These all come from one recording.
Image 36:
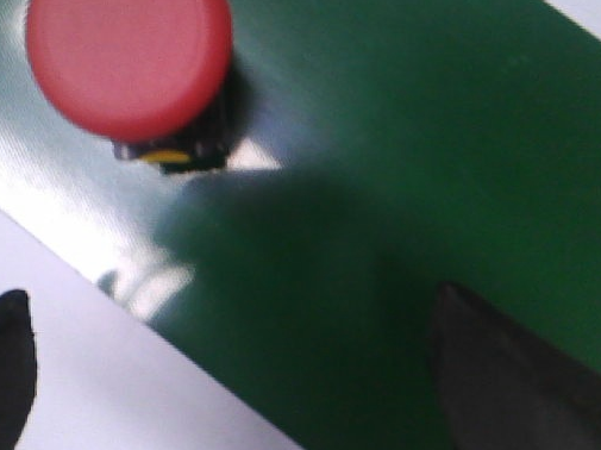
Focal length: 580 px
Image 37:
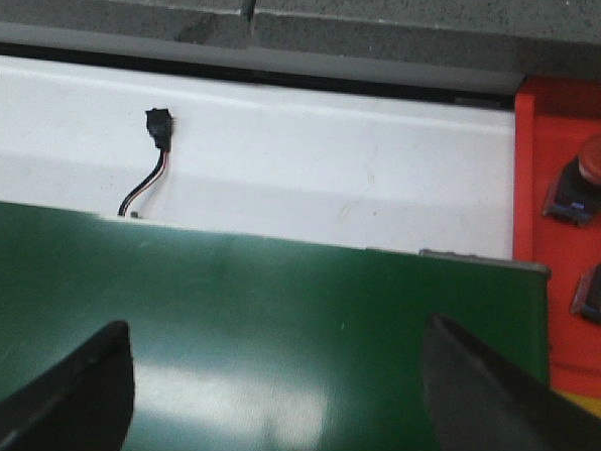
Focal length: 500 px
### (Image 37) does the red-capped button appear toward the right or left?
Right

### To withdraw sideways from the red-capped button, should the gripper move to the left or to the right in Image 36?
Right

